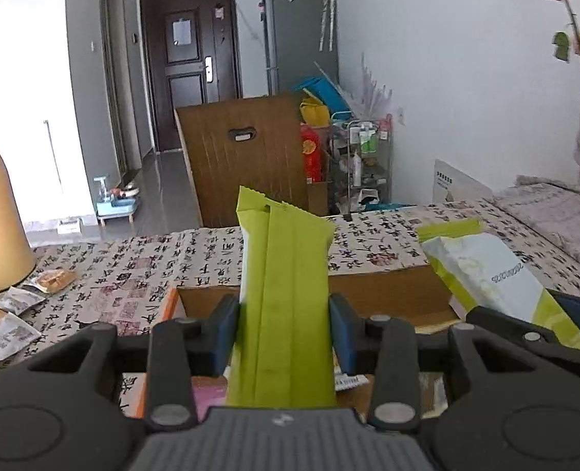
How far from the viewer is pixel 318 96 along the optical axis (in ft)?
8.633

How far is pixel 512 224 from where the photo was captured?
618 millimetres

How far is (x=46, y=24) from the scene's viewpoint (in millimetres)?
1954

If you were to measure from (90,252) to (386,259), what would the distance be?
49.8cm

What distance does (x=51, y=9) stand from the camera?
1915mm

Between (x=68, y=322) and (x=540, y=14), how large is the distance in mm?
1261

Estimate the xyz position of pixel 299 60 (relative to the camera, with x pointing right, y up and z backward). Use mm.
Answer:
(76, 1378, -2815)

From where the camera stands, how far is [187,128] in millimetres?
1081

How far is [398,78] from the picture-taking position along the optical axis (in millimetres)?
1813

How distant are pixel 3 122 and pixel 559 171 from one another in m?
3.202

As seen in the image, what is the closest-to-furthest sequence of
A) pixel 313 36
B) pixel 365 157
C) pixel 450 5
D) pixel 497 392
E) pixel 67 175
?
pixel 497 392 < pixel 450 5 < pixel 365 157 < pixel 67 175 < pixel 313 36

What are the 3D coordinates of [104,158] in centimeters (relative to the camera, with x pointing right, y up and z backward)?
(-155.0, 62.5, -290.3)

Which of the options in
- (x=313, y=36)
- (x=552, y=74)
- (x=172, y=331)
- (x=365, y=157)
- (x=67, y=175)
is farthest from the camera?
(x=313, y=36)

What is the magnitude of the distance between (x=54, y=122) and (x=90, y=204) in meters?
0.670

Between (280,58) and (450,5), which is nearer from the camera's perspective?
(450,5)

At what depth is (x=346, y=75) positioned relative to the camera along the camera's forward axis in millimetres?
2702

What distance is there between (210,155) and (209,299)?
31.89 inches

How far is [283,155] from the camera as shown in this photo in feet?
3.974

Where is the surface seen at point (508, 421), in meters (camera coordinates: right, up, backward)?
(0.038, -0.033, -0.054)

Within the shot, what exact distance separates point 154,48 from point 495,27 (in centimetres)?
414.8

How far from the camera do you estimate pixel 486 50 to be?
1067 millimetres

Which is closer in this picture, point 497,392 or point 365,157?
point 497,392

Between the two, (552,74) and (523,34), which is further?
(523,34)
